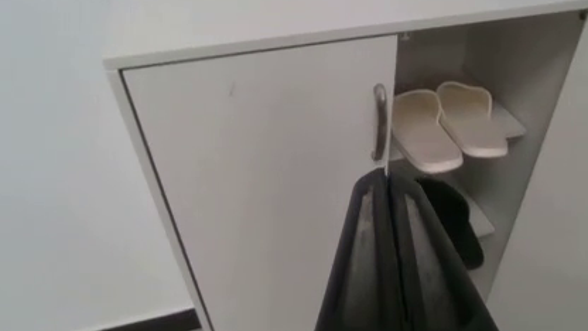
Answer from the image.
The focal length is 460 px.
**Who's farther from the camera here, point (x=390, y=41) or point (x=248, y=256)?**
Point (x=248, y=256).

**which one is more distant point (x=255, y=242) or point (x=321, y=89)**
Point (x=255, y=242).

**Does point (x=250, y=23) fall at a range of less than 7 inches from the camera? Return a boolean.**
False

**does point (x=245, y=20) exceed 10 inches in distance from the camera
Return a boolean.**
True

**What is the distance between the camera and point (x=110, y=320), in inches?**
Around 36.7 inches.

